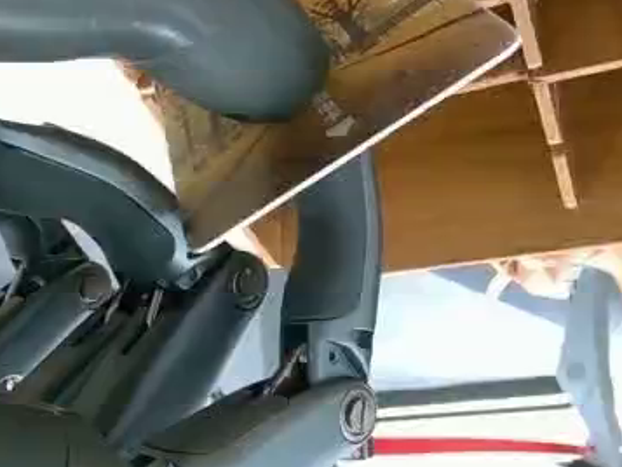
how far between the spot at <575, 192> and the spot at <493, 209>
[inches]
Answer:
The distance separating the spot at <575, 192> and the spot at <493, 209> is roughly 1.0 inches.
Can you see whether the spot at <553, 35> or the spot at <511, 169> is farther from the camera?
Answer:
Looking at the spot at <553, 35> and the spot at <511, 169>, the one further back is the spot at <511, 169>.
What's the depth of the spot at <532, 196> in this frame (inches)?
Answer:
In this image, the depth of the spot at <532, 196> is roughly 9.1 inches.
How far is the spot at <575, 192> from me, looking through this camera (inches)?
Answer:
The spot at <575, 192> sits 8.6 inches from the camera.
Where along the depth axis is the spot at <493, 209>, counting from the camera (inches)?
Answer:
The spot at <493, 209> has a depth from the camera of 9.3 inches.
